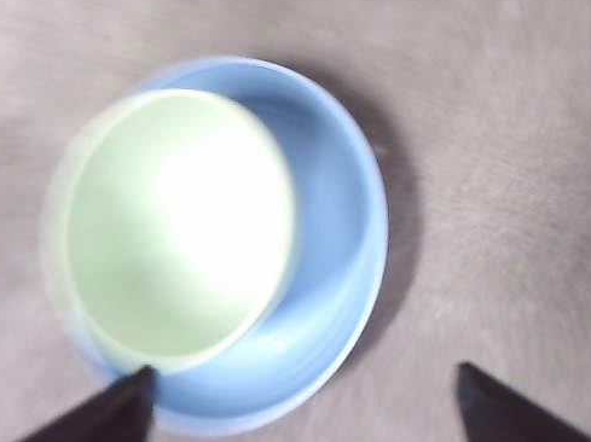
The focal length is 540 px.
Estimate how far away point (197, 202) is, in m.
0.302
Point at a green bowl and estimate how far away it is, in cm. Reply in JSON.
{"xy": [171, 240], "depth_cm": 30.8}
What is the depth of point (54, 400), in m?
0.345
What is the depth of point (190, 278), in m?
0.300
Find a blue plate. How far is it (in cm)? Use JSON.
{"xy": [265, 376], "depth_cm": 28.1}
